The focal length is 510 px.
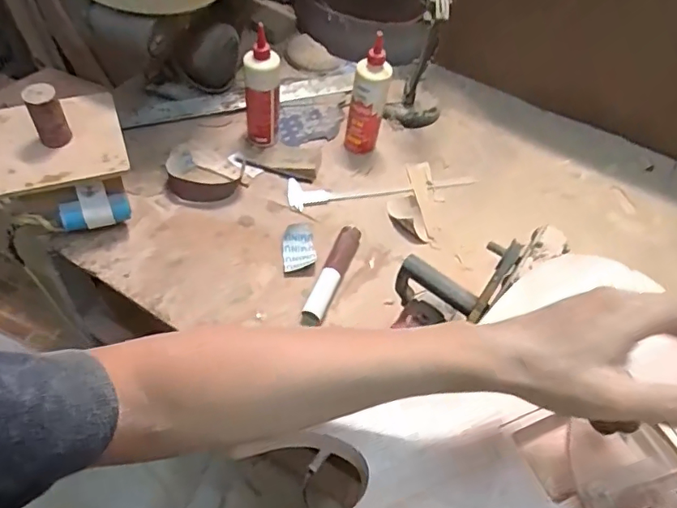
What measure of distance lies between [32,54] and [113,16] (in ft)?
3.56

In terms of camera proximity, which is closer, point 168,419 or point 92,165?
point 168,419

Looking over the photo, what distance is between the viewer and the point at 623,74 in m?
1.05

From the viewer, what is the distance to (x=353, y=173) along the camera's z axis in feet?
3.40

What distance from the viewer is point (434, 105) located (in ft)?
3.77

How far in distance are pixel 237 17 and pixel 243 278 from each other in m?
0.64

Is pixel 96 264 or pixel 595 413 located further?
pixel 96 264

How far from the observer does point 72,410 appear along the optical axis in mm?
265

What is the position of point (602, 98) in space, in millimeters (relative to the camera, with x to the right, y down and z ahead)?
(541, -320, 1098)

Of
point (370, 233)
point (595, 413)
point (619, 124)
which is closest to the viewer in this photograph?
point (595, 413)

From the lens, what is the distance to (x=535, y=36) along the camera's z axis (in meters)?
1.07

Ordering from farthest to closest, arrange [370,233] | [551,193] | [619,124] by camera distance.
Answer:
1. [619,124]
2. [551,193]
3. [370,233]

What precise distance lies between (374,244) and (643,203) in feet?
1.78

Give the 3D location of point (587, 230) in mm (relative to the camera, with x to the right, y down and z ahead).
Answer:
(451, -42, 968)

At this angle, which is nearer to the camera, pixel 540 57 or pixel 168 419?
pixel 168 419

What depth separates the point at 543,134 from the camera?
1.17 metres

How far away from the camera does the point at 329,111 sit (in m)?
1.11

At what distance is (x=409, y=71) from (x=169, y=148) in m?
0.60

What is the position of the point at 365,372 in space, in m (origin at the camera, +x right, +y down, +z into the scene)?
(0.017, 0.076, 0.330)

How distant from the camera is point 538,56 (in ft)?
3.57

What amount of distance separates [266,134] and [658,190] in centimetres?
81.7

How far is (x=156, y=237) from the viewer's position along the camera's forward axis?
871 mm

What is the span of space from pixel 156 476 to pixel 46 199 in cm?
80.6
